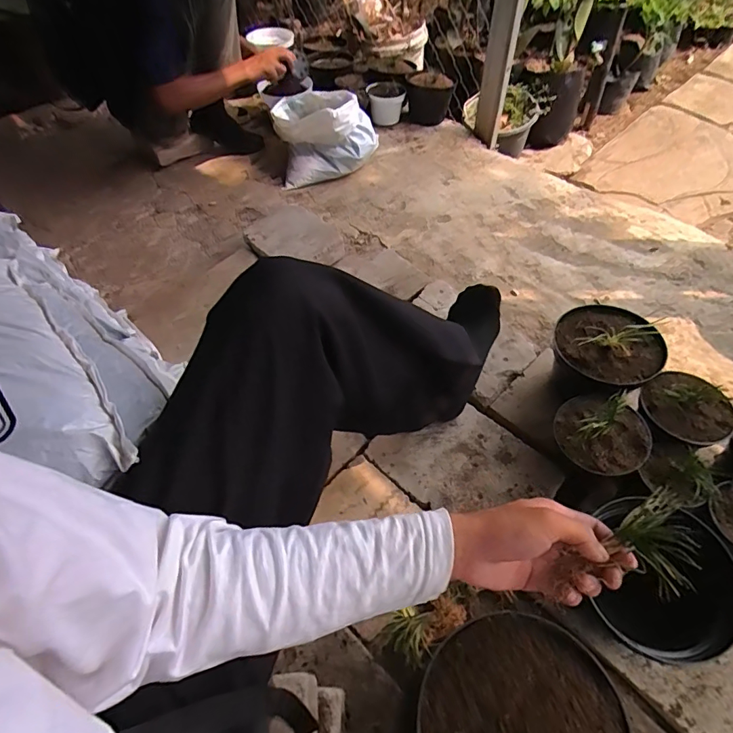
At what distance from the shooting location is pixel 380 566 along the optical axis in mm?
359

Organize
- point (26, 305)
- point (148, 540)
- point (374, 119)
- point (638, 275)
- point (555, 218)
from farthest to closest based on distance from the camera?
point (374, 119) → point (555, 218) → point (638, 275) → point (26, 305) → point (148, 540)

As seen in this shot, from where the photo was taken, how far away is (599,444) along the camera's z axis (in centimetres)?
66.7

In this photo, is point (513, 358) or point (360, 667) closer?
point (360, 667)

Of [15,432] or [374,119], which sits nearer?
[15,432]

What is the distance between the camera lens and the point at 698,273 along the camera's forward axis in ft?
3.605

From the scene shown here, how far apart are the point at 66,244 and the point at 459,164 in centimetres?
119.1

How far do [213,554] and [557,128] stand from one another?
2.001 metres

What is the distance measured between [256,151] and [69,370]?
1.294 m

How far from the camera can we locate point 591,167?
5.850 feet

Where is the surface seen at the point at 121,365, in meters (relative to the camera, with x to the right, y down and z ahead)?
(-0.255, -0.001, 0.476)

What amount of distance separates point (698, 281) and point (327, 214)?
3.066 ft

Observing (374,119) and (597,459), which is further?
(374,119)

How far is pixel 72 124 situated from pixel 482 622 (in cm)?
212.4

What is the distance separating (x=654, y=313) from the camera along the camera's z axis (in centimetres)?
102.2

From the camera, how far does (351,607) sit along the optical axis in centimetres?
35.9

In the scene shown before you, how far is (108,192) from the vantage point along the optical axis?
142.4 centimetres

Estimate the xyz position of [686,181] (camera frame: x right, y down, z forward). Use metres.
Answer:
(1.201, -0.695, 1.718)

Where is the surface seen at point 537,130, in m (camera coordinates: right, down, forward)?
(0.660, -0.911, 1.766)

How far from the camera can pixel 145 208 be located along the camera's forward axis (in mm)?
1355

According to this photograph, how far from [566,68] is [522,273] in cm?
100.0

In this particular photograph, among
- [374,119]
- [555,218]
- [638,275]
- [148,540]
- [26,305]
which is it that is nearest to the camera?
[148,540]

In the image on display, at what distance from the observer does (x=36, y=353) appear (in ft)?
1.286
